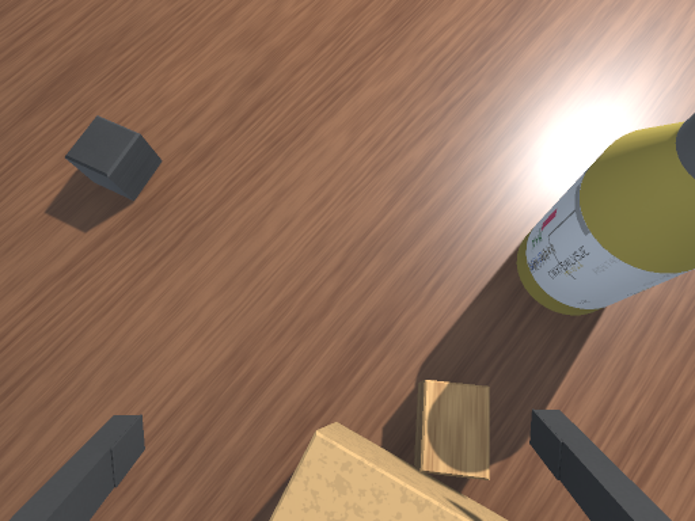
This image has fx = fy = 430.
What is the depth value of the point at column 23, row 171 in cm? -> 26.7 cm
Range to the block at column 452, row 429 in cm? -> 18.5 cm
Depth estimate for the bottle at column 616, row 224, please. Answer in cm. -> 14.8 cm
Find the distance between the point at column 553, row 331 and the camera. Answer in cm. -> 22.2 cm
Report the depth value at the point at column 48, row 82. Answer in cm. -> 28.9 cm
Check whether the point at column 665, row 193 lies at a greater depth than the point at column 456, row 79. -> no
